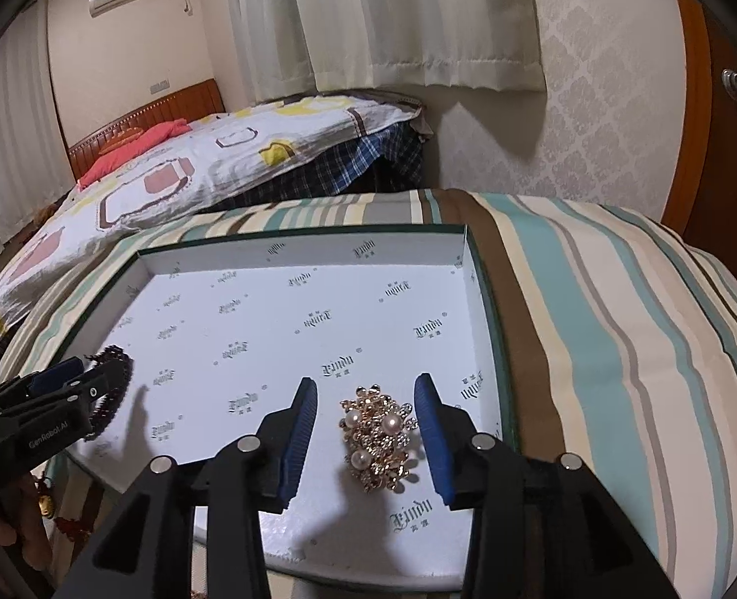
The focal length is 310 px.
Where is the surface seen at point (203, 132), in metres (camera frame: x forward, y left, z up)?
(0.990, 0.679, 0.705)

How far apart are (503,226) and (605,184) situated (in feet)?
1.747

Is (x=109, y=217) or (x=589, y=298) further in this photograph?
(x=109, y=217)

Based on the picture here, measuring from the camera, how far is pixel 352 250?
0.231 m

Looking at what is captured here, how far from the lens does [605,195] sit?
1.688 ft

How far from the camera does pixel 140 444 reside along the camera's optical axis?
134mm

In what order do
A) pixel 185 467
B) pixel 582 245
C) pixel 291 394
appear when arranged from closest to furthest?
pixel 185 467, pixel 291 394, pixel 582 245

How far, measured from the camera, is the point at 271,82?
3.437 ft

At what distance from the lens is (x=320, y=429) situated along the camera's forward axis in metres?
0.141

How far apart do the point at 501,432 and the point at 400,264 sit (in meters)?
0.152

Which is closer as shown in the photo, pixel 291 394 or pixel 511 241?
pixel 291 394

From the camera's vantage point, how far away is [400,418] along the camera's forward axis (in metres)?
0.130

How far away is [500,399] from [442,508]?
0.178 feet

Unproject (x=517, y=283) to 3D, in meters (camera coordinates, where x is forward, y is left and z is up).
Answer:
(0.202, -0.108, 0.013)

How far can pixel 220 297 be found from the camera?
0.230 m

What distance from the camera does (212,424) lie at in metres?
0.146

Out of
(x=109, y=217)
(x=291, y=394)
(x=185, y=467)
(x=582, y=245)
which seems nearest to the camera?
(x=185, y=467)

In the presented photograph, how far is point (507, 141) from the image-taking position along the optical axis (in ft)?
2.143

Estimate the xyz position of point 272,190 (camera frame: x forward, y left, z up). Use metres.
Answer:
(0.660, 0.226, 0.260)

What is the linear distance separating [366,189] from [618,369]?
75.4 centimetres

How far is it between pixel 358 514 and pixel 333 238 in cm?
18.5

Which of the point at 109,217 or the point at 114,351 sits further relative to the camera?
the point at 109,217

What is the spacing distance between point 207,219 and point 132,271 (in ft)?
0.570
